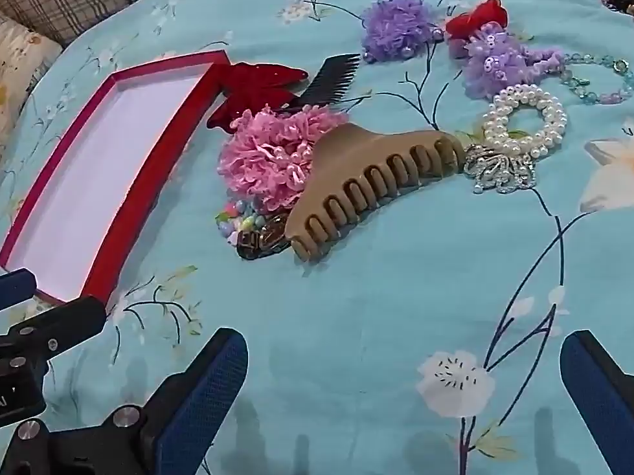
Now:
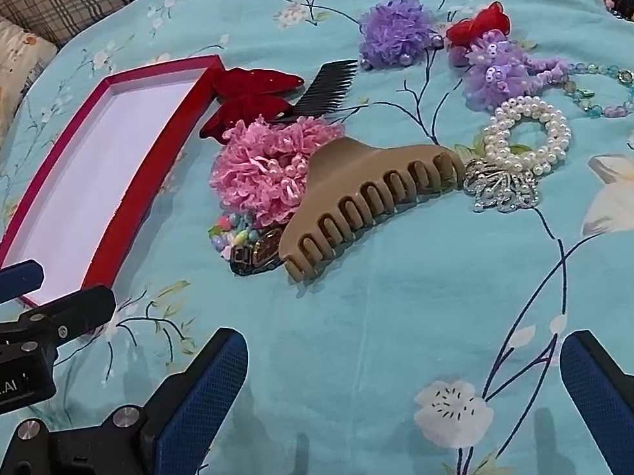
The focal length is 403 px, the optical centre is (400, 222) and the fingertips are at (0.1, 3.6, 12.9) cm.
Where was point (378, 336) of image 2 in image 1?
[380, 310]
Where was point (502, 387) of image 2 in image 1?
[503, 356]
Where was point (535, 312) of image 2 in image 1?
[533, 285]
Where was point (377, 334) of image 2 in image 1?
[379, 308]
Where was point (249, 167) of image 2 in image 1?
[255, 154]
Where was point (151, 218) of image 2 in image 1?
[159, 207]
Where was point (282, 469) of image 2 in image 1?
[285, 447]
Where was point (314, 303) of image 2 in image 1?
[319, 281]
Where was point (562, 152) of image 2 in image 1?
[558, 136]
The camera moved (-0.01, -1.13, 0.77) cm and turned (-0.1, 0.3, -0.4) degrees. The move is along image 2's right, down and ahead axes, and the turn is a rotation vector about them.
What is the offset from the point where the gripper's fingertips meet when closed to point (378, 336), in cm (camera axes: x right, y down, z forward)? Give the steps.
Match in image 1: (380, 310)
Lens distortion: too large to triangulate
Estimated depth ≈ 18.6 cm
Right of the camera = (x - centre x) · depth / focal length = (378 - 400) · 18.6 / 403 = -1.0 cm
Down from the camera = (y - centre y) · depth / focal length = (336 - 222) · 18.6 / 403 = 5.3 cm
Offset = (right, down, depth) - fingertips = (-1.0, 5.3, 18.6) - (0.1, 3.6, 12.9) = (-1.1, 1.7, 5.7) cm
Is that point where the fingertips would close? no
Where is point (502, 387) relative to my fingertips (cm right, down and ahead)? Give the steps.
Match in image 1: (503, 356)
Lens distortion: too large to triangulate
Estimated depth ≈ 15.5 cm
Right of the camera ≈ 4.3 cm
Down from the camera ≈ 6.9 cm
Offset = (right, down, depth) - fingertips = (4.3, 6.9, 15.5) - (0.1, 3.6, 12.9) = (4.2, 3.3, 2.6) cm
Is that point where the fingertips would close? no
